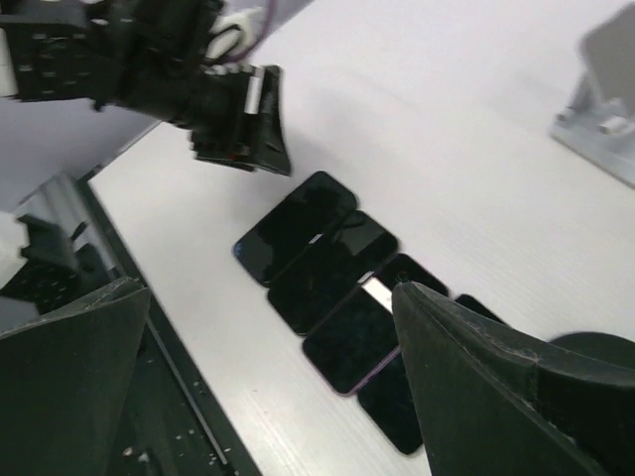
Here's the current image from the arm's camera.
Question: Ignoring the half of the frame that the phone stand seen at (601, 129) is missing from, which half remains to look at, left or right?
Answer: right

Question: If you ran np.fliplr on the photo, which side would the phone stand seen at (601, 129) appear on, right or left?
Answer: left

